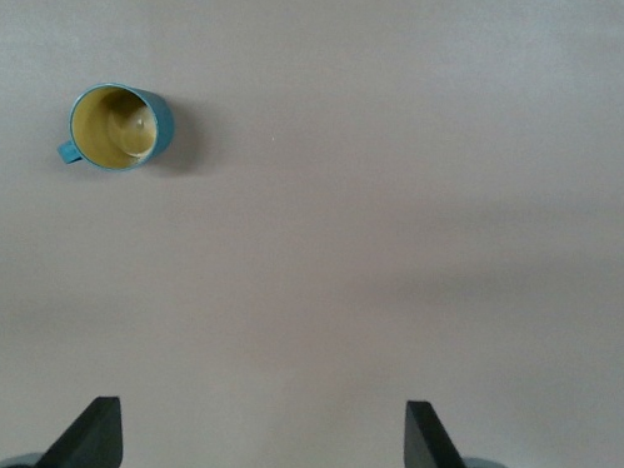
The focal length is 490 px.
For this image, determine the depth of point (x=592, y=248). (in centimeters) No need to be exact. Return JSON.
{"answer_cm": 62}
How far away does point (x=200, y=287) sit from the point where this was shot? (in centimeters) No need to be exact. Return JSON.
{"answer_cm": 59}
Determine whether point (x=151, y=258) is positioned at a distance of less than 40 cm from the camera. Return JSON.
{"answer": false}
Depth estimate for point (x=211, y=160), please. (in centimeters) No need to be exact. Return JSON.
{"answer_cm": 56}
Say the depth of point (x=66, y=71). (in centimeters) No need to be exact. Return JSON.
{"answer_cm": 52}
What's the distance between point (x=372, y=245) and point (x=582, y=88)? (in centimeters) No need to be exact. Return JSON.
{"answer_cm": 30}
